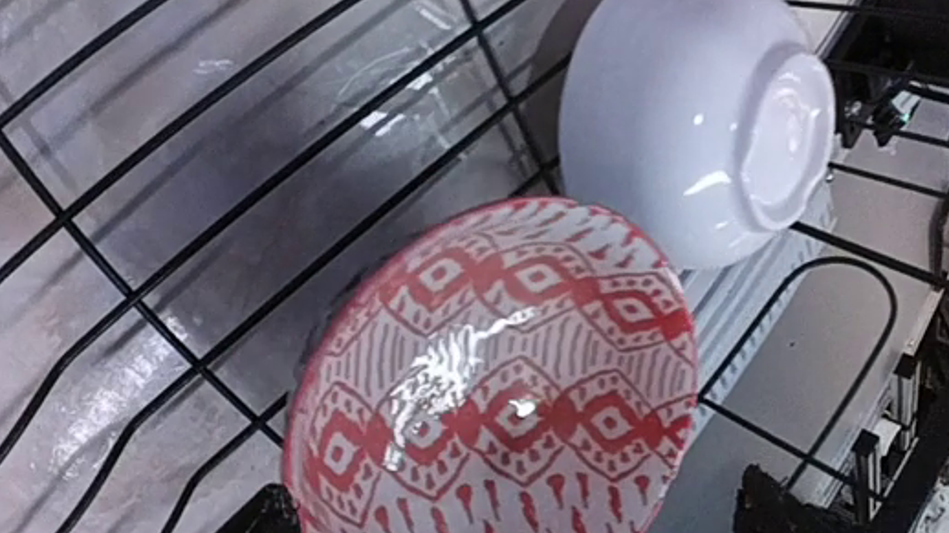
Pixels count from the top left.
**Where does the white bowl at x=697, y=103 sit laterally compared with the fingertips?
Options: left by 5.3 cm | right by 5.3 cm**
right by 5.3 cm

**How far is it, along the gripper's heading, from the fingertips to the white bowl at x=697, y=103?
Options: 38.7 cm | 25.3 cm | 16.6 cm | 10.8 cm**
10.8 cm

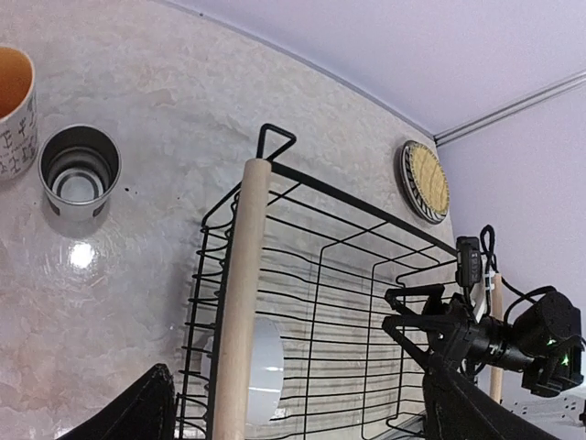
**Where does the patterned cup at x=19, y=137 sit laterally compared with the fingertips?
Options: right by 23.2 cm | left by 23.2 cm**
left by 23.2 cm

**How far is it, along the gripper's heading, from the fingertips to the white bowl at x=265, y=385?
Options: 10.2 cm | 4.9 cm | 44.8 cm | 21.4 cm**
10.2 cm

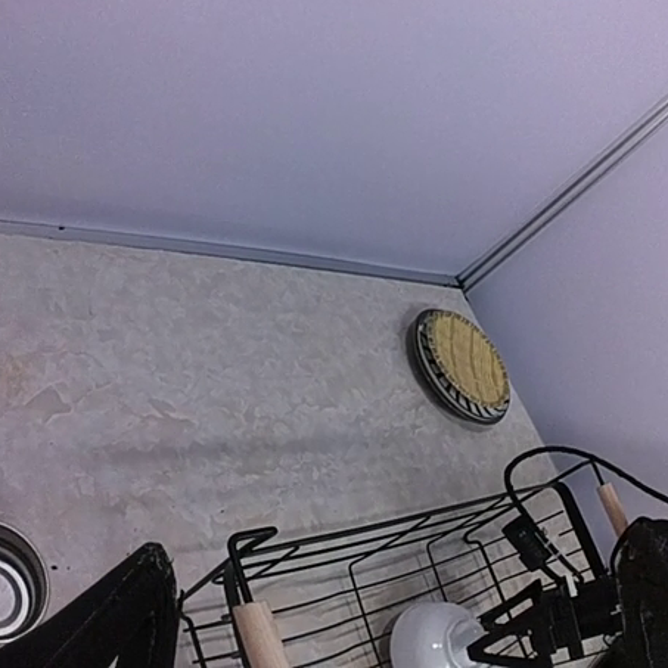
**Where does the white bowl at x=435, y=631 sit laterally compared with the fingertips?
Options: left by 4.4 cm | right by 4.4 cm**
right by 4.4 cm

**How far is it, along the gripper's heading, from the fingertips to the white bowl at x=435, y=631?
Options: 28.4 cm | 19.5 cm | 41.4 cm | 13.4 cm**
19.5 cm

